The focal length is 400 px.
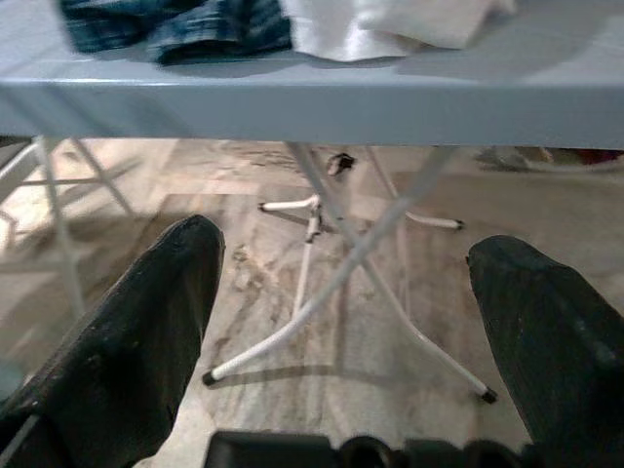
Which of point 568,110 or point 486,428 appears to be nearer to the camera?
point 568,110

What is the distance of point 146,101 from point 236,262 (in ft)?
2.827

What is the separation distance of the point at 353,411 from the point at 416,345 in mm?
209

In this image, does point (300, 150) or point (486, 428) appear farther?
point (486, 428)

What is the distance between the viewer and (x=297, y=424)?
31.39 inches

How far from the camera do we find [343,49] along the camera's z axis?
235mm

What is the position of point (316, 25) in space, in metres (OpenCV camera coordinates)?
(0.003, -0.122, 0.236)

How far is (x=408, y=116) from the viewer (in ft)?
0.773

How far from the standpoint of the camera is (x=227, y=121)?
256 mm

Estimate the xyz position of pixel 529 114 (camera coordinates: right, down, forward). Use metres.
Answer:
(0.125, -0.066, 0.225)

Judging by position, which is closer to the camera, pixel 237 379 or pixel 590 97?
pixel 590 97

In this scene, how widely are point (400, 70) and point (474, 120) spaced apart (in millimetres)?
52

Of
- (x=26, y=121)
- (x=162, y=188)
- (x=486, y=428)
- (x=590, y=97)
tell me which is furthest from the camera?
(x=162, y=188)

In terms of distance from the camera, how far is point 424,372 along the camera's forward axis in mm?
855

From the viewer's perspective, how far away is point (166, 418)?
7.1cm

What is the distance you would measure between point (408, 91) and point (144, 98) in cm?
16.5

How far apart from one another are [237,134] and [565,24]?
23.2cm

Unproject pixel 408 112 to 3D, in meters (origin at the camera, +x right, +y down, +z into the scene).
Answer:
(0.057, -0.069, 0.234)

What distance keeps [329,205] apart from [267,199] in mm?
690

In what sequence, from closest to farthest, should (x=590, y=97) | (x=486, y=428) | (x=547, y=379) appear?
(x=547, y=379) → (x=590, y=97) → (x=486, y=428)

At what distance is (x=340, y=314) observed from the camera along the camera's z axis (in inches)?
38.06

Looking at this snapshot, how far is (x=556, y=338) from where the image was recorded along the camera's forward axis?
0.068m

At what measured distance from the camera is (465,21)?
0.766 feet
